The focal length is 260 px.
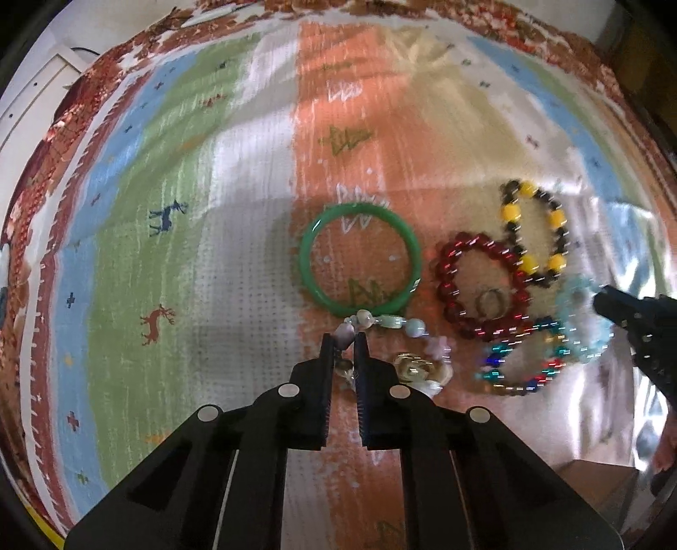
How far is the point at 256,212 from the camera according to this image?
0.528 feet

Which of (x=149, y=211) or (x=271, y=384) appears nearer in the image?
(x=271, y=384)

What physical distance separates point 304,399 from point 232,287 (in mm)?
95

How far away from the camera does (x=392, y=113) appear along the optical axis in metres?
0.193

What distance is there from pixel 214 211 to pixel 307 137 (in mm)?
92

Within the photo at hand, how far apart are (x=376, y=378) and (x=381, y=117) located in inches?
8.06

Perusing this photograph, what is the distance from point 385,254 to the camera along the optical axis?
0.154 m

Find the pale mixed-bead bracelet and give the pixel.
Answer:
[395, 323]

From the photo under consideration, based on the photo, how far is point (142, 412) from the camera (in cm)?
11.6

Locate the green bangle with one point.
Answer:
(360, 264)

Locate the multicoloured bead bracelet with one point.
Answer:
[520, 363]

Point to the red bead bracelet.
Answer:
(482, 283)

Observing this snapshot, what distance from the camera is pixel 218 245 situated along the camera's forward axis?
0.502ft

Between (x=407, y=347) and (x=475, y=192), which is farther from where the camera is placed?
(x=475, y=192)

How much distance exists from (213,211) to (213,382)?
0.370 feet

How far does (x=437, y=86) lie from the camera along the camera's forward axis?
0.695 ft

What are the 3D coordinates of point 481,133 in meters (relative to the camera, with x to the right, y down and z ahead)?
(0.126, -0.133, 0.186)

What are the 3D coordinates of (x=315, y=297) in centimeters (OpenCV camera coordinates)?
(-1.6, 1.0, 14.3)

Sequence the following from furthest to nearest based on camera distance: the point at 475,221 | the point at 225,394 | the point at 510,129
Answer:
the point at 510,129
the point at 475,221
the point at 225,394

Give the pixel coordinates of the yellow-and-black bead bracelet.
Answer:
(533, 228)

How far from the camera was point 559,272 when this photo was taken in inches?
5.72

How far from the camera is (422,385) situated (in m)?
0.121

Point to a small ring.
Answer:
[491,303]
